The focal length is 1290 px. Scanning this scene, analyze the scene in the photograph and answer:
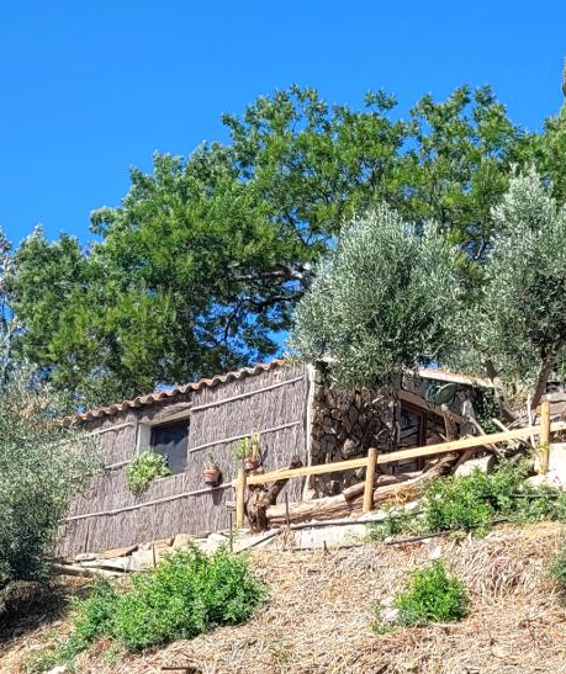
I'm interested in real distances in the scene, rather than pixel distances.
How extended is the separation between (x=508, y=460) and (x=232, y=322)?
13995 millimetres

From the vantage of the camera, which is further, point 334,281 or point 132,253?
point 132,253

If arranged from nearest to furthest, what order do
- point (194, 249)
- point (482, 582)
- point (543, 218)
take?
point (482, 582) < point (543, 218) < point (194, 249)

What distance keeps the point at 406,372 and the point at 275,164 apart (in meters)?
10.0

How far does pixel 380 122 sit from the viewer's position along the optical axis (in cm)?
2973

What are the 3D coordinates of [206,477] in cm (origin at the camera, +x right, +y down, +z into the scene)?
(-128, 236, 2183)

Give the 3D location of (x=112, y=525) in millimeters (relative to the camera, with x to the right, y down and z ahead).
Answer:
(-3028, 3361, 23236)

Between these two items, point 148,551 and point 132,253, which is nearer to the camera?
point 148,551

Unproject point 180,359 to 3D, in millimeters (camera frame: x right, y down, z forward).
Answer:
(-2336, 505, 29716)

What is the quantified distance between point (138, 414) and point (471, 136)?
417 inches

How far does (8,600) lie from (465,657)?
8.83m

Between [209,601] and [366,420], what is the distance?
740 centimetres

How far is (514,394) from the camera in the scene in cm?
2523

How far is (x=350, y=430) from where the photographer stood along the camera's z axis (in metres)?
21.9

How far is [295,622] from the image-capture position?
1470cm

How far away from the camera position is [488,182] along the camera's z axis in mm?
27875

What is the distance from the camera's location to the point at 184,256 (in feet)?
95.1

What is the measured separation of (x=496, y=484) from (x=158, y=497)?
820 centimetres

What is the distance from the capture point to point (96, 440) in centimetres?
2377

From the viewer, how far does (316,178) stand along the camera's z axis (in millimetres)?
29630

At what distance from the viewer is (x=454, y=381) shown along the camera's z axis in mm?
23015

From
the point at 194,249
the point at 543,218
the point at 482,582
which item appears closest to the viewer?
the point at 482,582

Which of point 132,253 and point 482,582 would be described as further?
point 132,253
